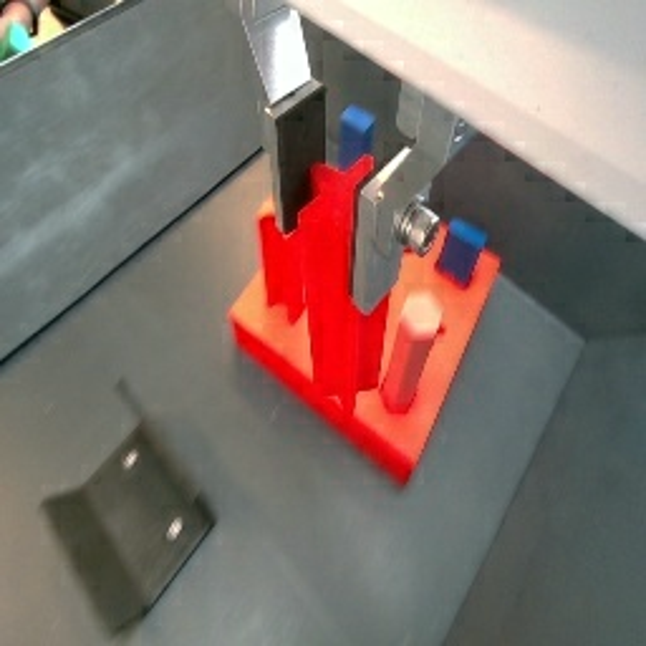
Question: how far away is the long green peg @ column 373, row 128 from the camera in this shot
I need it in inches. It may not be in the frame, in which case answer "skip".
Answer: skip

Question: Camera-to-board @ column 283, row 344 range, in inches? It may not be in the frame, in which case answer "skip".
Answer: 16.5

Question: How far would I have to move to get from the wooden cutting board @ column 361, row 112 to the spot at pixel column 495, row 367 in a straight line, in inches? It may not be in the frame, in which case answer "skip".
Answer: skip

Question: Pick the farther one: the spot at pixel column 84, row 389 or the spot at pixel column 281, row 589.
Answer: spot at pixel column 84, row 389

